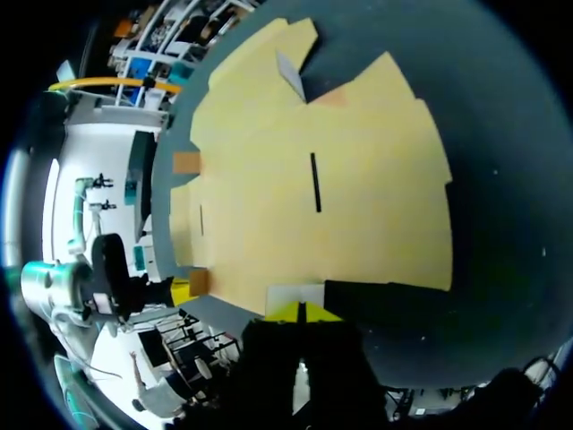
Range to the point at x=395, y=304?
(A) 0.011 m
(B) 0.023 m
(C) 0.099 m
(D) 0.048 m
C
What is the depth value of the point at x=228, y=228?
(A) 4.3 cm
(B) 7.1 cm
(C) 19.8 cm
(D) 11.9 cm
C
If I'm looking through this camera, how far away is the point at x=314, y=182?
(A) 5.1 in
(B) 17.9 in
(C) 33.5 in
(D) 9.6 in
A
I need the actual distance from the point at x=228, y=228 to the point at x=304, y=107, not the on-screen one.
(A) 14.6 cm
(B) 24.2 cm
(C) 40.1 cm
A
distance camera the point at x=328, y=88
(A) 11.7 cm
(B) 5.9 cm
A
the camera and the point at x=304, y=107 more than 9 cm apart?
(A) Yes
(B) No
A
